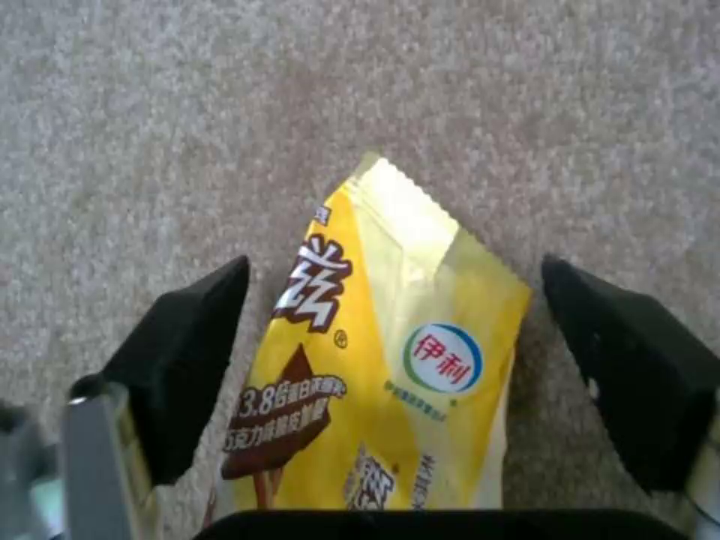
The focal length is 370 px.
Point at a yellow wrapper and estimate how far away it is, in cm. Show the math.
Pixel: (391, 353)
Endpoints: (265, 334), (512, 366)
Size in the image = sqrt((512 - 265)^2 + (366 - 334)^2) = 249 px
Physical size: about 6.7 cm
Depth = focal length * physical size / size in the image = 370 * 6.7 / 249 = 10.0 cm
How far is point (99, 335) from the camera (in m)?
0.15
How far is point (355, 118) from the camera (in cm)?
13.8
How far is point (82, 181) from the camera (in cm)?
15.6
